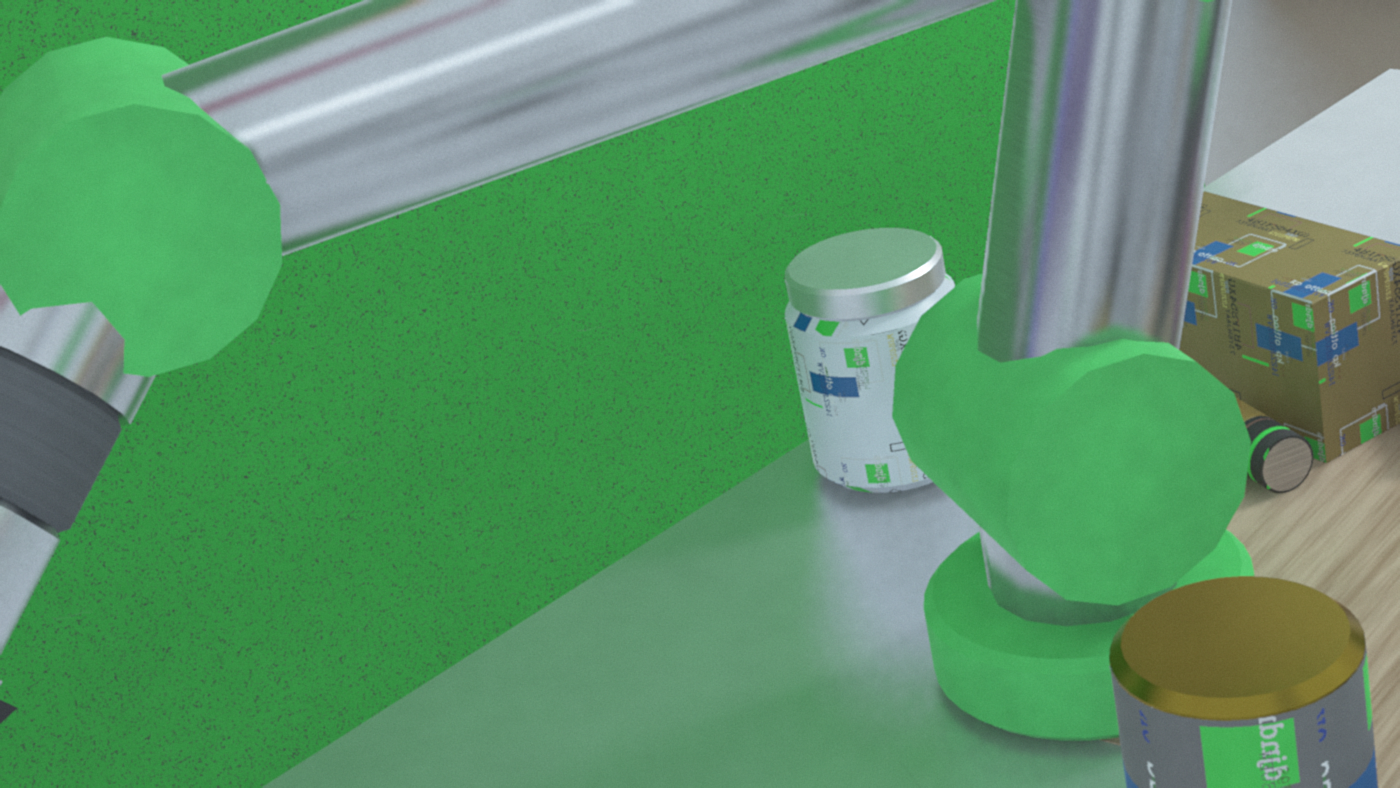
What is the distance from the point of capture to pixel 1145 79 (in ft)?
2.545

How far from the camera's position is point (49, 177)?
29.94 inches

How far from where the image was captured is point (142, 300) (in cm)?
78.4

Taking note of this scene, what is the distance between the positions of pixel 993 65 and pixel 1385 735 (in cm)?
65.4

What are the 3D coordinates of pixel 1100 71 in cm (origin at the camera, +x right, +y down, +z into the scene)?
(13.2, -10.6, 77.6)

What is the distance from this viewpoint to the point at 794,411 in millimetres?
1322

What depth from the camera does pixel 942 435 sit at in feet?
2.777

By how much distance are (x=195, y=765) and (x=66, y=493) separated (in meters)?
0.334

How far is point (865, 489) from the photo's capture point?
104.4cm

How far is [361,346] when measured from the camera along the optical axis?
110.7 centimetres

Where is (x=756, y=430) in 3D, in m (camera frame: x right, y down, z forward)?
(0.031, 0.020, 1.304)

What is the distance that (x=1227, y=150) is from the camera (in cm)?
352.8

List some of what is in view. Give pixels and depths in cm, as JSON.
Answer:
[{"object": "jar", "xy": [859, 347], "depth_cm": 100.9}]

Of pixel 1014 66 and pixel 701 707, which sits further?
pixel 701 707

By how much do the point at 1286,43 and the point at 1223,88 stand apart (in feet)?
0.696

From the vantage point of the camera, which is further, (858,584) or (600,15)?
(858,584)

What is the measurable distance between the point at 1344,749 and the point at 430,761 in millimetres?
382

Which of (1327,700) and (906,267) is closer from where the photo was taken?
(1327,700)
